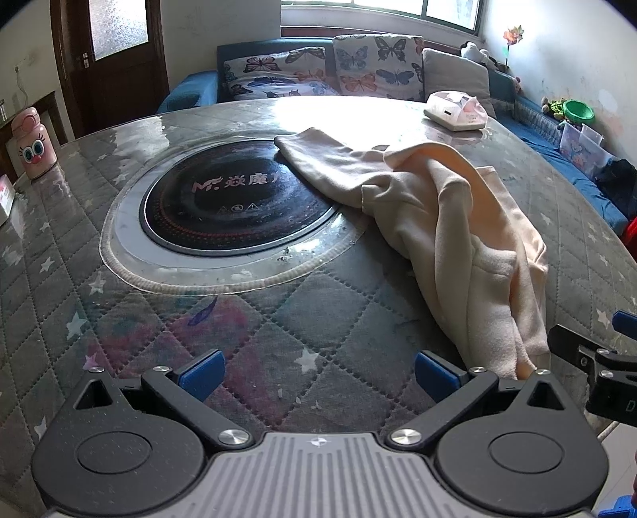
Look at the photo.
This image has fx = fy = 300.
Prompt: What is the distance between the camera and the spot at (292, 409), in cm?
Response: 16.2 cm

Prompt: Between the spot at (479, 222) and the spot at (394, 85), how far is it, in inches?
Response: 71.5 in

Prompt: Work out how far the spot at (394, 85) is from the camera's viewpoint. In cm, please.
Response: 155.8 cm

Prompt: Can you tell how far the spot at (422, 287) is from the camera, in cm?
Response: 20.7 cm

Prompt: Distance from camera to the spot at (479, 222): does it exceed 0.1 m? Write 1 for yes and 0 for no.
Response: 1

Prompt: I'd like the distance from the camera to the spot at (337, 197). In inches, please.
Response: 11.4 in

